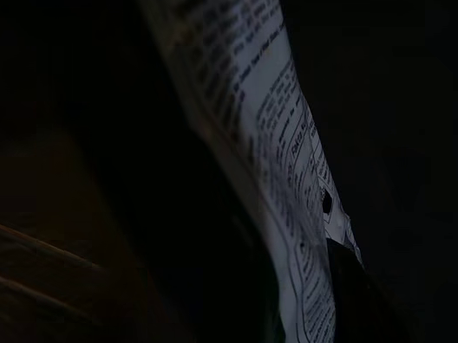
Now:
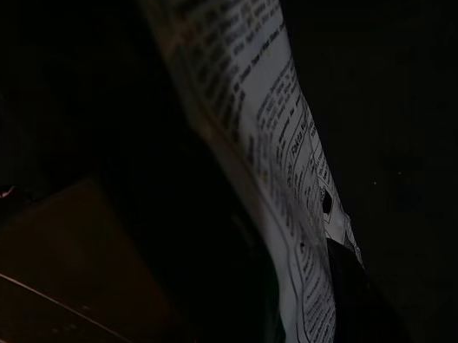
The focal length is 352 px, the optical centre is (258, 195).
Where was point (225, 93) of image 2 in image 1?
on the gripper
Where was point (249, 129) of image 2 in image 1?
on the gripper
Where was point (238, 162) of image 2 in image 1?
on the gripper
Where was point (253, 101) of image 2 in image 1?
on the gripper
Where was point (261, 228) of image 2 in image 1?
on the gripper
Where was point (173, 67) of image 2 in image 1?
on the gripper
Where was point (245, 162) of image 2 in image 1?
on the gripper
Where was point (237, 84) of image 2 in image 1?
on the gripper
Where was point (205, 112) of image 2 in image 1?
on the gripper
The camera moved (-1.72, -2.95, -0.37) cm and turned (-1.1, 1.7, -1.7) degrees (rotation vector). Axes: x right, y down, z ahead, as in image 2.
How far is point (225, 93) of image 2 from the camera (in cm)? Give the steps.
Same point in image 1: it moves with the camera, so can't triangulate
Depth: about 5.3 cm
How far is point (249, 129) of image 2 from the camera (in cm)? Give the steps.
Same point in image 1: it moves with the camera, so can't triangulate
Depth: about 5.8 cm
